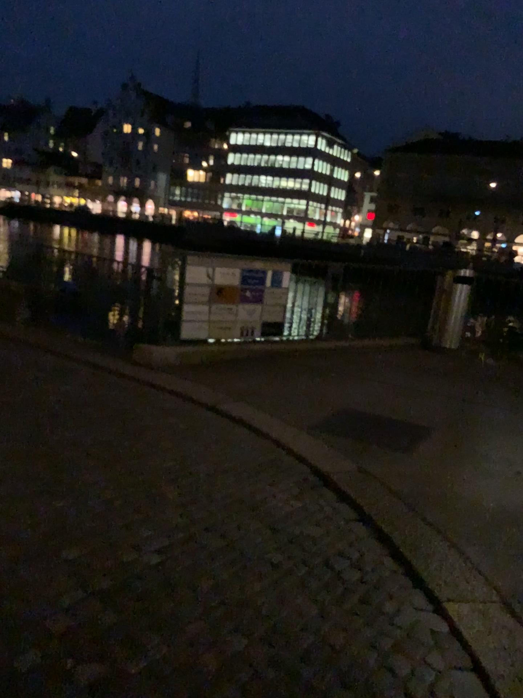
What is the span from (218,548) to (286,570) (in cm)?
33

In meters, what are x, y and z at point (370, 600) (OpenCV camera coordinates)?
(0.45, 1.06, 2.40)

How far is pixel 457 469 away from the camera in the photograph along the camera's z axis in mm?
3943

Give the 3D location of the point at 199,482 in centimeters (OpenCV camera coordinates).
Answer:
(-36, 82, 339)

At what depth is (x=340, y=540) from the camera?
2908 millimetres

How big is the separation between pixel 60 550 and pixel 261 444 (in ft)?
6.46

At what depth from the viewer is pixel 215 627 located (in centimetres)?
210

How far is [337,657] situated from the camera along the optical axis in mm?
2023

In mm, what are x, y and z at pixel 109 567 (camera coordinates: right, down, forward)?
(-621, 924, 2393)

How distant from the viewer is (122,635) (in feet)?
6.58

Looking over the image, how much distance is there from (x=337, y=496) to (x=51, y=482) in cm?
161

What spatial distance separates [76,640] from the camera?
6.38 ft

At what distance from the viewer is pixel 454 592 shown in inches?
99.2

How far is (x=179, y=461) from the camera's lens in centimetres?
369

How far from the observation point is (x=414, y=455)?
4.16 meters
